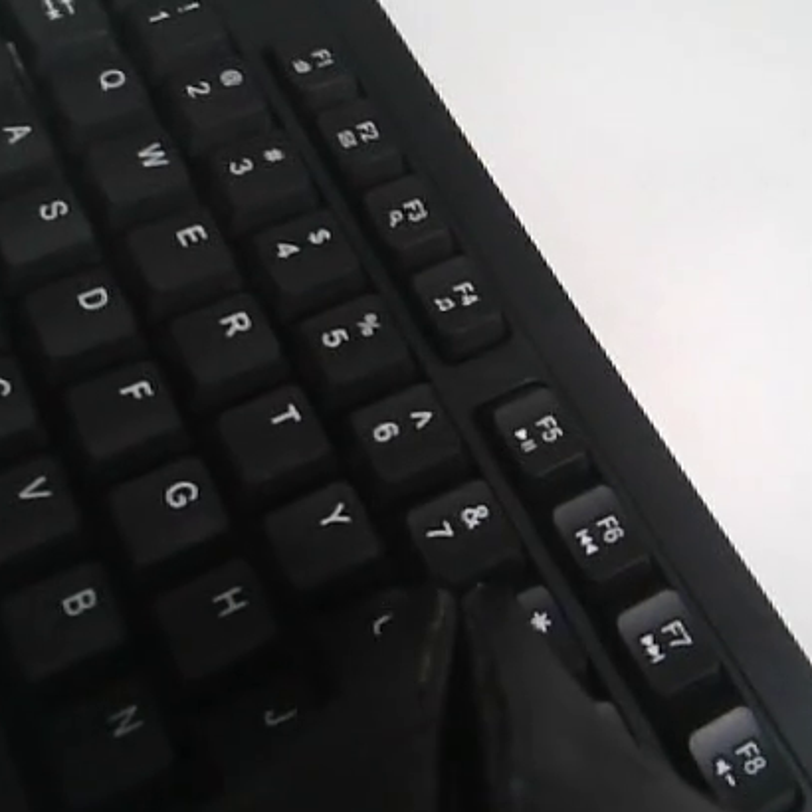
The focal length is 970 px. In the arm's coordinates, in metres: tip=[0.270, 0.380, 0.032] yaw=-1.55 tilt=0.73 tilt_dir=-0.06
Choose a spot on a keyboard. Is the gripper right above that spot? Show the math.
Keyboard: at (201, 361)
Spot straight below the gripper: (441, 724)
Offset right in the picture: about -0.040 m
Offset up in the picture: about 0.055 m
Picture right, in the arm's axes = (cos(yaw), sin(yaw)) = (cos(-1.55), sin(-1.55)) = (0.021, -1.000)
Picture up, in the arm's axes = (-sin(yaw), cos(yaw)) = (1.000, 0.021)
Move = offset right * picture right + offset up * picture up = -0.040 * (0.021, -1.000) + 0.055 * (1.000, 0.021) = (0.054, 0.041) m
Target = tip + move = (0.270, 0.380) + (0.054, 0.041) = (0.324, 0.421) m
Distance to move = sqrt(0.054^2 + 0.041^2) = 0.068 m
Lined up (within 0.02 m)? 0.068 >= 0.02, so no
